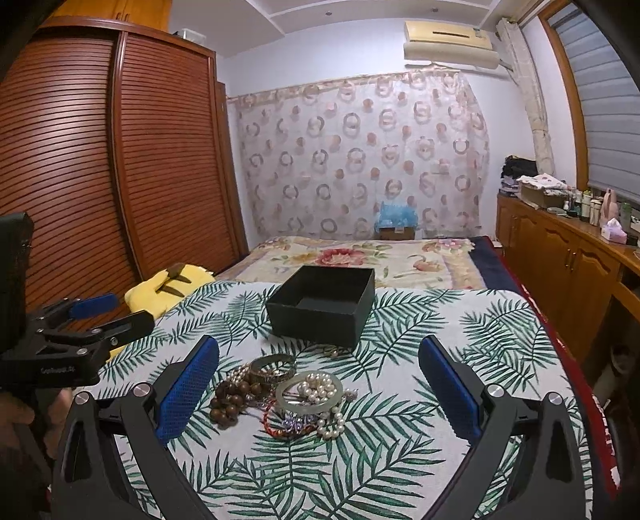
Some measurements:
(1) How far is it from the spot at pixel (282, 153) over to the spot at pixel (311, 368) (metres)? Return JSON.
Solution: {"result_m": 2.23}
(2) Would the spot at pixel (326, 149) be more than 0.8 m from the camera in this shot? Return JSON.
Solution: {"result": true}
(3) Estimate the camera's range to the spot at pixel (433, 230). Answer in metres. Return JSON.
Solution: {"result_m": 2.05}
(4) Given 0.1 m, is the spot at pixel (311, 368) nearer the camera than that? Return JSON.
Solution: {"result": false}
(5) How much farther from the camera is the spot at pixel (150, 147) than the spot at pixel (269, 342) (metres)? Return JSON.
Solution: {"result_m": 0.46}
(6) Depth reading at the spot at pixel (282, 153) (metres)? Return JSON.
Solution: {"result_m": 2.12}
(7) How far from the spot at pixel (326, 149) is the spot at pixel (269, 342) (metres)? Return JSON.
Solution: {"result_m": 2.06}
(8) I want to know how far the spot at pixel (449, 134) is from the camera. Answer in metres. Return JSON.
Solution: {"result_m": 1.66}
